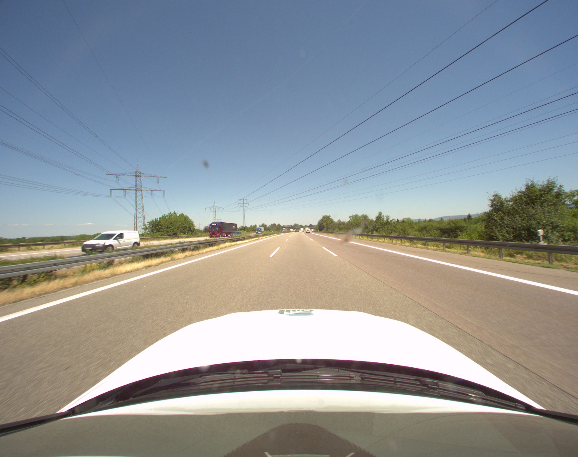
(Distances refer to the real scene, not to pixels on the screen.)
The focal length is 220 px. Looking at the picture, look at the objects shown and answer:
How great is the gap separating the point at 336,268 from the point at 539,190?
14578 mm

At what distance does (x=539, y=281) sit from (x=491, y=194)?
12748 mm

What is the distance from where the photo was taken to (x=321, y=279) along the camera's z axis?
21.6 ft

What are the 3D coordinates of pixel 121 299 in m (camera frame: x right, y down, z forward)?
(-3.94, 1.64, 4.98)

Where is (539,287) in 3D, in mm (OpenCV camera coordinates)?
(5989, 1448, 5252)

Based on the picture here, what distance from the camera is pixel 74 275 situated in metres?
7.49

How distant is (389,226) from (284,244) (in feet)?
66.6

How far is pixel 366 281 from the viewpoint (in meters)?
6.25

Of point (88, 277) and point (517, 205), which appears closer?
point (88, 277)

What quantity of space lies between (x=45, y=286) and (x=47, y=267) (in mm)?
912

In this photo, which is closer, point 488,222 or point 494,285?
point 494,285

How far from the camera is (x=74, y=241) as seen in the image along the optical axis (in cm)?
2526

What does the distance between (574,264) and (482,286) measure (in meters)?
6.39

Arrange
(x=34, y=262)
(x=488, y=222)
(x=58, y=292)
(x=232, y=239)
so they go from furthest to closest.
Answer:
(x=232, y=239) → (x=488, y=222) → (x=34, y=262) → (x=58, y=292)

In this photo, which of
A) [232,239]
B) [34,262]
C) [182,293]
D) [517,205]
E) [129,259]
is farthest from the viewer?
[232,239]

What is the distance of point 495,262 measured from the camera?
895 cm

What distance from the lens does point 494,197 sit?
1453 cm

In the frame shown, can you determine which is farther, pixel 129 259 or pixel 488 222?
pixel 488 222

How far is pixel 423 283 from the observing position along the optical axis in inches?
232

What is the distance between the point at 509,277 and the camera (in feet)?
21.4

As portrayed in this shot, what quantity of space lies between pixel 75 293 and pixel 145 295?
1.99 metres

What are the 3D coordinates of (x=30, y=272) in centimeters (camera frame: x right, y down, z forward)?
(-747, 128, 616)

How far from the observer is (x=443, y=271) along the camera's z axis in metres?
7.34
